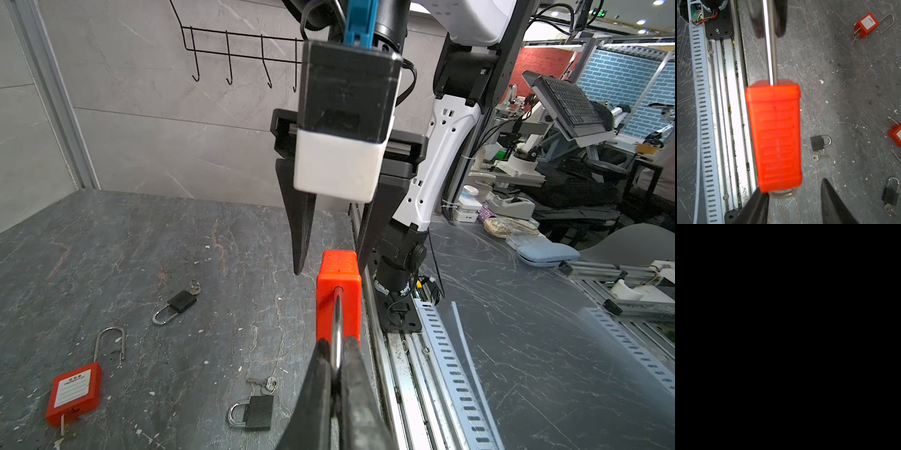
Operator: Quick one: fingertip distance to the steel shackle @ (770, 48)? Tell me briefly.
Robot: Around 8.7 cm to the steel shackle @ (770, 48).
